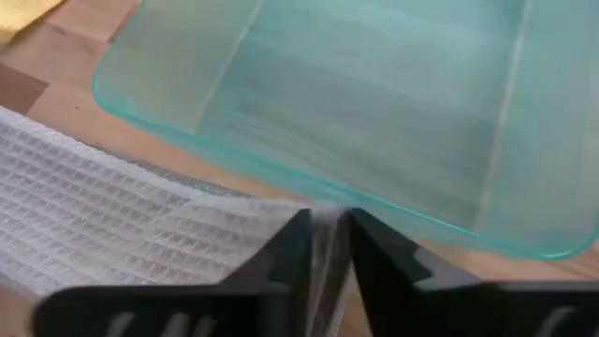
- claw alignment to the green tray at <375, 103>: 3.2 cm to the right, 2.9 cm up
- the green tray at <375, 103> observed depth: 18.0 cm
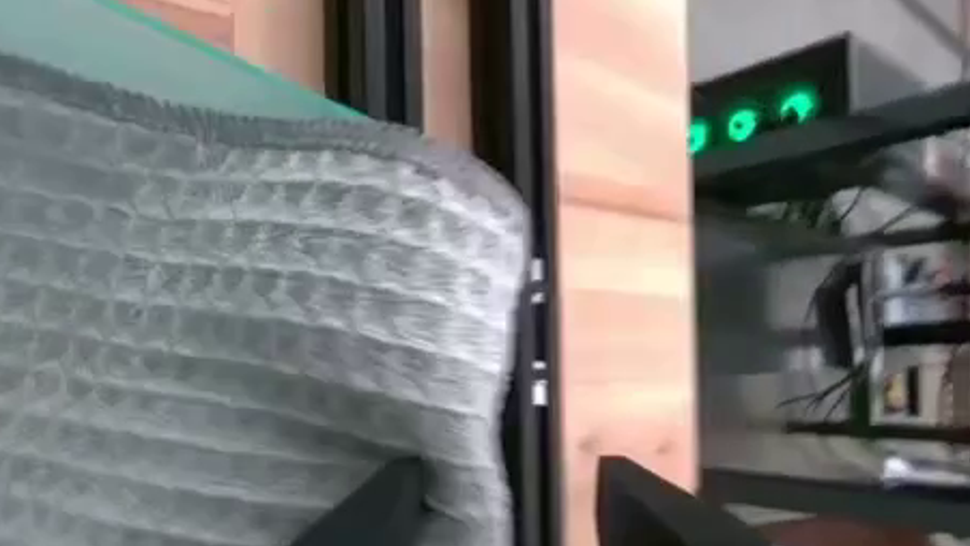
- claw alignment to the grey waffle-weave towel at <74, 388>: 8.4 cm to the left, 0.4 cm up
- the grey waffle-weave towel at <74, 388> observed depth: 13.7 cm
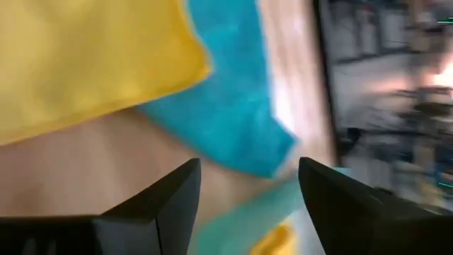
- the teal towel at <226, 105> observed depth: 22.5 cm
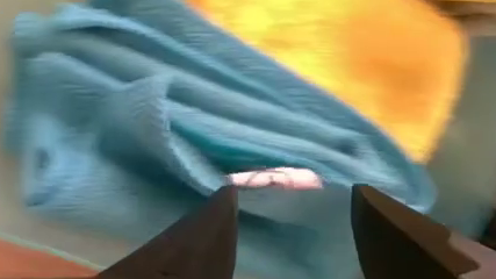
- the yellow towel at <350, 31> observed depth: 15.9 cm
